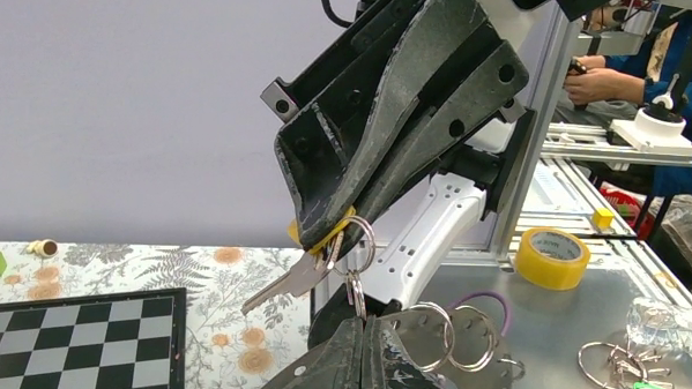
Seen by the camera, which item is not farther right, the yellow-tagged key located at (342, 225) or the tape roll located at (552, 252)?
A. the yellow-tagged key
B. the tape roll
Answer: A. the yellow-tagged key
Suppose the tape roll moved straight down the image without any sideways drift. Would it end up in the left half of the frame?
A. no
B. yes
Answer: A. no
If a portrait-mode effect kept the foreground crisp and blurred the background, which of the yellow-tagged key located at (342, 225) or the tape roll would end up blurrier?
A. the tape roll
B. the yellow-tagged key
Answer: A. the tape roll
